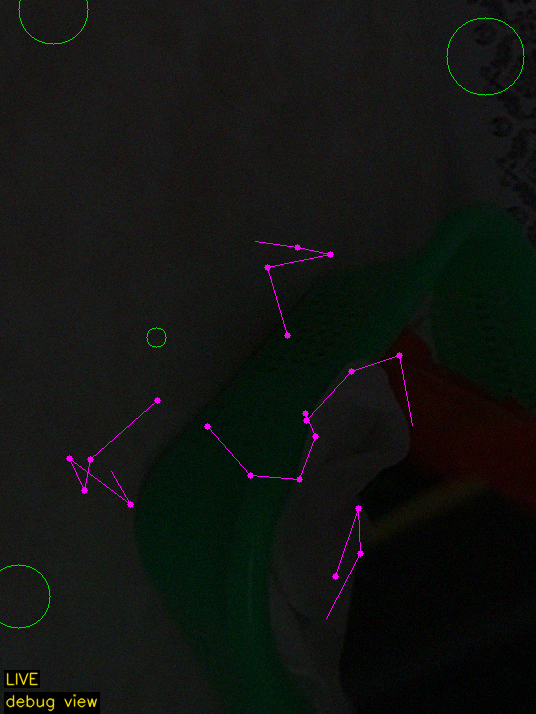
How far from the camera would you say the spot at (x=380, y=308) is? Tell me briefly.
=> The camera is 37.6 cm from the spot at (x=380, y=308).
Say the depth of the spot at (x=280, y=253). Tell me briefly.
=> Estimated at 46.5 cm.
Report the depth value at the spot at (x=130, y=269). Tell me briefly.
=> Roughly 38.7 cm from the viewpoint.
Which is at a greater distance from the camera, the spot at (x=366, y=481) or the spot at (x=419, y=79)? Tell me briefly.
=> The spot at (x=419, y=79).
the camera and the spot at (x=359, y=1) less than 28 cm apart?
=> No
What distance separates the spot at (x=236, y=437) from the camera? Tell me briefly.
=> It's roughly 37.5 cm from the lens.
